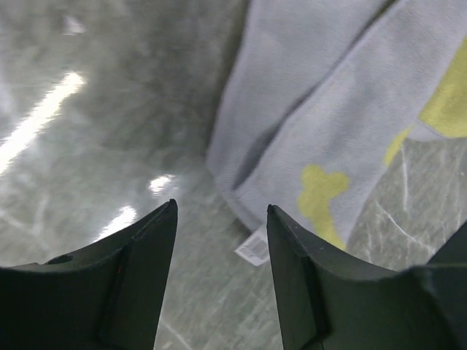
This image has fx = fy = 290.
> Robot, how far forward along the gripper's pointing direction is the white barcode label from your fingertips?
2.2 cm
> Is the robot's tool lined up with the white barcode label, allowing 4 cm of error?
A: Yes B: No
B
